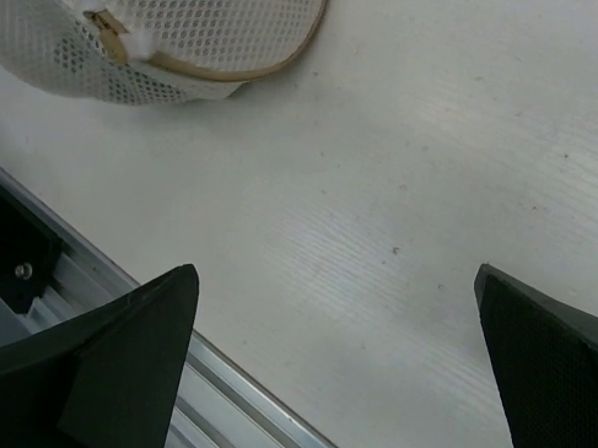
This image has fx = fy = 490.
<question>Give the depth of the laundry bag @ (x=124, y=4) relative to the camera. Use inches. Return JSON.</question>
<answer>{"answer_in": 8.5}</answer>
<question>The laundry bag, left or right of the fingertips, and how much (inches)? Return JSON. Positive means right.</question>
<answer>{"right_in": -3.7}</answer>
